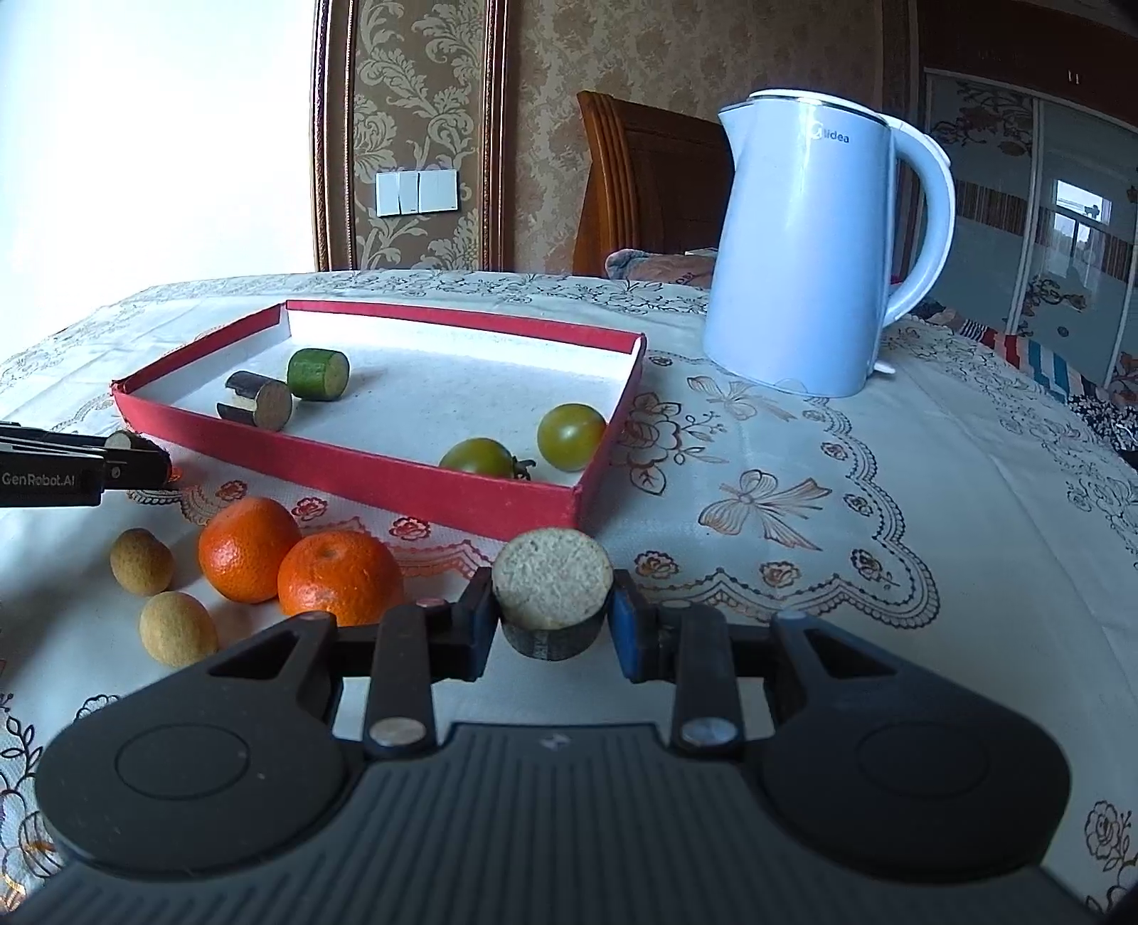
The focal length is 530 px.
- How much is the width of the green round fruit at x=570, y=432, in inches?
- 1.2in
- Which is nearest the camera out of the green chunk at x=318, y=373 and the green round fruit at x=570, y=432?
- the green round fruit
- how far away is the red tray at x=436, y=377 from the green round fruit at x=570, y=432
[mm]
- 145mm
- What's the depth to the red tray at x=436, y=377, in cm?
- 35.8cm
